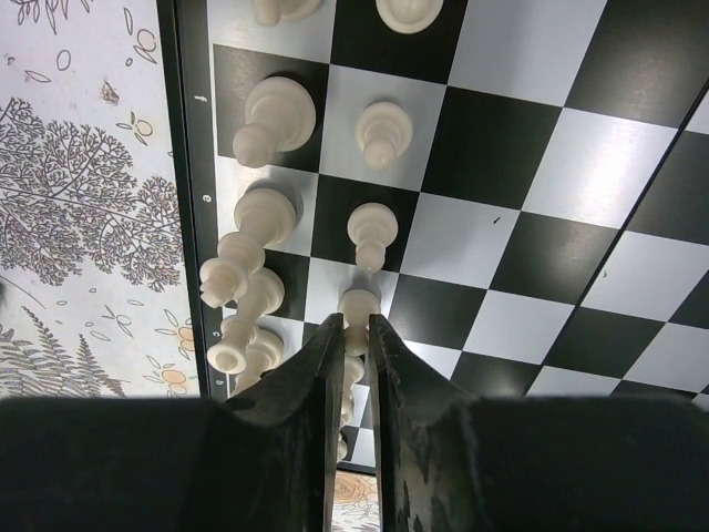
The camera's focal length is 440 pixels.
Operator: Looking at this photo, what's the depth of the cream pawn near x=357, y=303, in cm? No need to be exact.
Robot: 15 centimeters
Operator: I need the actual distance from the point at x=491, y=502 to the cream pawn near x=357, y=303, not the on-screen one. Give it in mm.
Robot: 125 millimeters
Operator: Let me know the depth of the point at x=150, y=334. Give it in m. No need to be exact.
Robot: 0.21 meters
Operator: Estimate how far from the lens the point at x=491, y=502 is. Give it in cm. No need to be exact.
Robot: 3 centimeters
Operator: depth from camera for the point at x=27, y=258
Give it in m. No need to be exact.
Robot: 0.19 meters
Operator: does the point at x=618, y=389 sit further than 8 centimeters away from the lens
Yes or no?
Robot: yes
